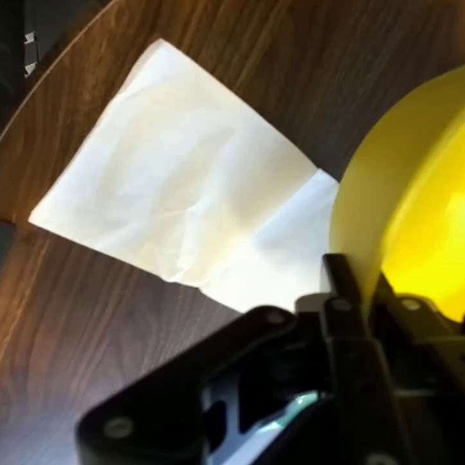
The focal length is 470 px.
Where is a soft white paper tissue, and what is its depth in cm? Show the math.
Location: (189, 194)
Opposite edges: (158, 275), (266, 121)
Size in pixels = sqrt((266 - 158)^2 + (275 - 121)^2) = 188 px
True size ≈ 11.9 cm
Depth = focal length * true size / size in pixels = 470 * 11.9 / 188 = 29.8 cm
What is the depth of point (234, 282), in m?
0.339
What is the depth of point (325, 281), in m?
0.152
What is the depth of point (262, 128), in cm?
27.5
